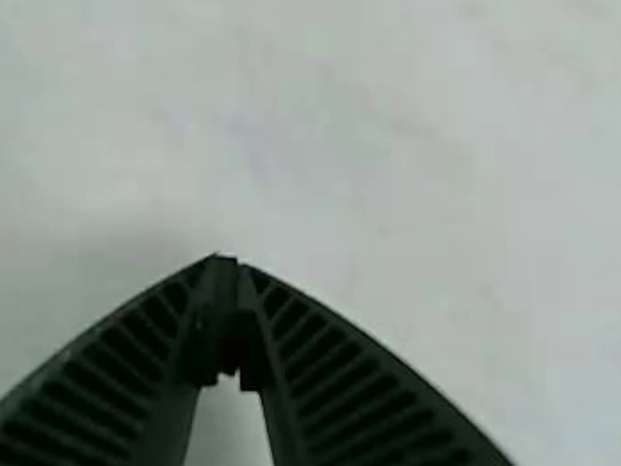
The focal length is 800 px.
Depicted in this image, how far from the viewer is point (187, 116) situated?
0.151 meters

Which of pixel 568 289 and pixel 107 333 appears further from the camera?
pixel 568 289

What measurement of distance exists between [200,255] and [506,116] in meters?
0.061

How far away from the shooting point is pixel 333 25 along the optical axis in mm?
148

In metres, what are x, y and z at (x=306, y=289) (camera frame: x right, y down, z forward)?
(-0.001, 0.010, 0.147)

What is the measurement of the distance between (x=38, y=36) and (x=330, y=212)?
0.068 m

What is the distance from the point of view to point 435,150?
0.474 feet

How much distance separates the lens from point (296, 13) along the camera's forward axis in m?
0.149

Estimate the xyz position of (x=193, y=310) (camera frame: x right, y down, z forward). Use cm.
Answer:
(-1.7, 1.1, 11.5)

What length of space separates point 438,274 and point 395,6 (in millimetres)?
50

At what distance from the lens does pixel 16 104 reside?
0.156 metres

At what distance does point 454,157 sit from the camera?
5.67 inches

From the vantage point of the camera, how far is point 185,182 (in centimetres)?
15.0

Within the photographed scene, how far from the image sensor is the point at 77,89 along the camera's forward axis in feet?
0.506

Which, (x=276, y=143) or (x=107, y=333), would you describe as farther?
(x=276, y=143)

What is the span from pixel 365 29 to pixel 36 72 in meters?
0.065

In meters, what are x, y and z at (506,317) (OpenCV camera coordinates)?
(0.034, 0.014, 0.143)

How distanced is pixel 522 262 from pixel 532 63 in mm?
35

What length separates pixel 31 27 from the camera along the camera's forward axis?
6.13 inches

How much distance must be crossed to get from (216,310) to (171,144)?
0.148 ft

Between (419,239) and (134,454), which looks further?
(419,239)
